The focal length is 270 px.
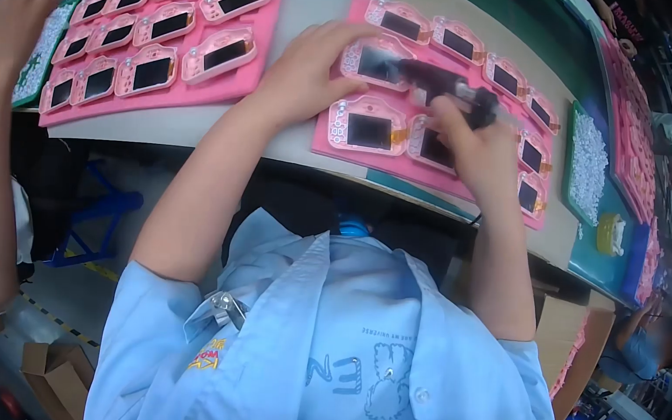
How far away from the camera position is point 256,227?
1.383ft

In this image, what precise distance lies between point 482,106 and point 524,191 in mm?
212

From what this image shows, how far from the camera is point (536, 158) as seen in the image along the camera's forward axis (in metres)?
0.323

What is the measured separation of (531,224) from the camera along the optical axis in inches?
12.83

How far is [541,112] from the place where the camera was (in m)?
0.323

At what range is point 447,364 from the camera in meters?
0.159

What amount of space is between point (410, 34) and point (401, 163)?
16.9cm

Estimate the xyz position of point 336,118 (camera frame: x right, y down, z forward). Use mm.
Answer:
(2, -94, 267)

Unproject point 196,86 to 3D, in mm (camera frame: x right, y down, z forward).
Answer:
(-147, -139, 242)

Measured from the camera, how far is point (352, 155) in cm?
27.6

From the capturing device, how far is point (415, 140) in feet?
0.928

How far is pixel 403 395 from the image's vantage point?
147mm

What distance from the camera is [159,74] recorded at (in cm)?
22.8

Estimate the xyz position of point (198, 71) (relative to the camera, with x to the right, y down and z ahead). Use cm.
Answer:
(-14.3, -15.4, 23.4)
